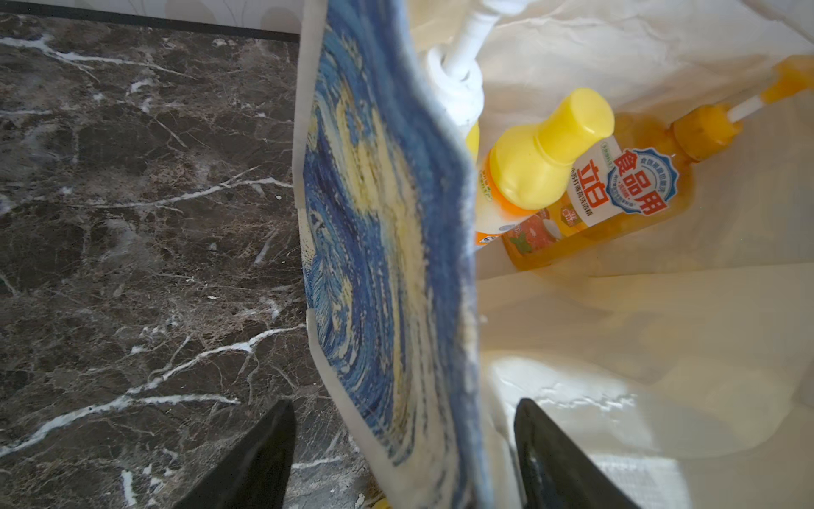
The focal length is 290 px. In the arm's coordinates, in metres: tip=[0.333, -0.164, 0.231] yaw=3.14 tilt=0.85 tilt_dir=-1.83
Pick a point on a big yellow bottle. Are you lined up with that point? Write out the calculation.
Big yellow bottle: at (631, 184)
Where the gripper would land if lowered vertically: (403, 414)
Offset right in the picture ≈ 0.213 m
Offset up in the picture ≈ 0.145 m
Picture right, in the arm's axes = (cos(yaw), sin(yaw)) = (cos(3.14), sin(3.14)) = (-1.000, 0.002)
Picture up, in the arm's axes = (-sin(yaw), cos(yaw)) = (-0.002, -1.000)
Move = offset right × picture right + offset up × picture up = 0.213 × (-1.000, 0.002) + 0.145 × (-0.002, -1.000) = (-0.213, -0.145) m
New position = tip + move = (0.333, -0.164) + (-0.213, -0.145) = (0.120, -0.309) m
Distance to move = √((-0.213)² + (-0.145)²) = 0.258 m
Lined up (within 0.02 m)? 0.258 ≥ 0.02, so no
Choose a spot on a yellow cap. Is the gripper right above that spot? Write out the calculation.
Yellow cap: at (705, 131)
Where the gripper would land if lowered vertically: (403, 414)
Offset right in the picture ≈ 0.228 m
Offset up in the picture ≈ 0.161 m
Picture right, in the arm's axes = (cos(yaw), sin(yaw)) = (cos(3.14), sin(3.14)) = (-1.000, 0.002)
Picture up, in the arm's axes = (-sin(yaw), cos(yaw)) = (-0.002, -1.000)
Move = offset right × picture right + offset up × picture up = 0.228 × (-1.000, 0.002) + 0.161 × (-0.002, -1.000) = (-0.228, -0.161) m
New position = tip + move = (0.333, -0.164) + (-0.228, -0.161) = (0.105, -0.325) m
Distance to move = √((-0.228)² + (-0.161)²) = 0.279 m
Lined up (within 0.02 m)? 0.279 ≥ 0.02, so no
